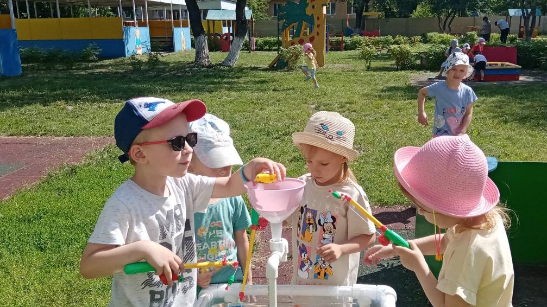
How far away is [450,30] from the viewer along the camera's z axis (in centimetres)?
5062

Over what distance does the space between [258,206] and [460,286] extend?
75cm

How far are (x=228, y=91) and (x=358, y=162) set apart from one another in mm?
7433

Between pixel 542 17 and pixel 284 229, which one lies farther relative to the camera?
pixel 542 17

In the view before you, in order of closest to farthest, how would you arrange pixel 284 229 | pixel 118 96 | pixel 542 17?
pixel 284 229
pixel 118 96
pixel 542 17

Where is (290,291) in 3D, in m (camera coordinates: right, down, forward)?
(0.07, 0.56, 2.17)

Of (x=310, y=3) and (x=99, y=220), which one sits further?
(x=310, y=3)

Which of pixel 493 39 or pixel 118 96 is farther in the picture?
pixel 493 39

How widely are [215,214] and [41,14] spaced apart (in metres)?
38.7

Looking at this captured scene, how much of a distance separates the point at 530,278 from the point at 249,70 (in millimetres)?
16099

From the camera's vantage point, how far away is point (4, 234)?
497 cm

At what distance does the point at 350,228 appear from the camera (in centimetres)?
260

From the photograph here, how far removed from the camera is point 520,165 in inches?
157

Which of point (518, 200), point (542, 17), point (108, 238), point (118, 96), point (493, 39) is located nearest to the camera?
point (108, 238)

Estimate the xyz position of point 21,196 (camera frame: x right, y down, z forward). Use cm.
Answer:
(-277, 48, 604)

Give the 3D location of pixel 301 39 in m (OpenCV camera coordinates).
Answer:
(1.04, -4.25, 20.10)

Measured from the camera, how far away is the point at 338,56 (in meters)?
26.4

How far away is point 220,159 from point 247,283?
67cm

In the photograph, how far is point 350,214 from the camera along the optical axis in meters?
2.59

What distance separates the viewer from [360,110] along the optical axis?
35.8 ft

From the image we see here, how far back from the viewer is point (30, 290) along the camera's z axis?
392 cm

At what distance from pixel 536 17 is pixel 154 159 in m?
58.2

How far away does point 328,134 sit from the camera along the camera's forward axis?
8.16ft
